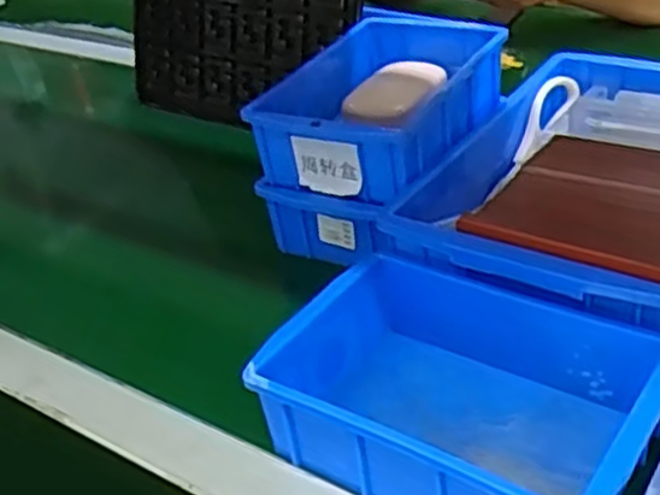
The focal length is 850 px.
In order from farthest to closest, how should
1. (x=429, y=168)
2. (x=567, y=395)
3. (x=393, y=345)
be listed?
(x=429, y=168), (x=393, y=345), (x=567, y=395)

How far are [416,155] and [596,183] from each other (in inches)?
4.93

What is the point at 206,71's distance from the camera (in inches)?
36.75

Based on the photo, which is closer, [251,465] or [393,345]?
[251,465]

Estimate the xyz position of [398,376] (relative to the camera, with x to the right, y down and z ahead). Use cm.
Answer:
(4.3, 8.1, 53.8)

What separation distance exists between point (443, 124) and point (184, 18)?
1.410ft

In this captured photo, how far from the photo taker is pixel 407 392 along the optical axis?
526mm

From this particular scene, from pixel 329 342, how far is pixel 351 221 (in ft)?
0.45

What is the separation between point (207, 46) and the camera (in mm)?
924

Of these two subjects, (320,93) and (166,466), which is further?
(320,93)

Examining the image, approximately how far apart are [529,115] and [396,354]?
25.6 centimetres

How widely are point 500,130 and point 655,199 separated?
0.15 metres

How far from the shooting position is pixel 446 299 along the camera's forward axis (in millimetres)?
532

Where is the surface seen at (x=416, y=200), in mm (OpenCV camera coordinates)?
(59, -32, 579)

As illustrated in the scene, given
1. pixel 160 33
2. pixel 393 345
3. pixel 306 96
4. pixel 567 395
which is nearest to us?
pixel 567 395

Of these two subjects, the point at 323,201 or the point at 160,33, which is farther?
the point at 160,33

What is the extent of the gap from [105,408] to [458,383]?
22.6cm

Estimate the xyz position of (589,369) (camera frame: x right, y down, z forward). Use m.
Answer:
(0.150, 0.070, 0.482)

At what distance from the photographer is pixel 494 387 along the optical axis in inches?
20.11

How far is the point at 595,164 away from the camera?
0.58 meters

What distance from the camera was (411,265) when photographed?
542 millimetres

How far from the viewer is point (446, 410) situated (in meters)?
0.51

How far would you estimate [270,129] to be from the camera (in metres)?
0.63
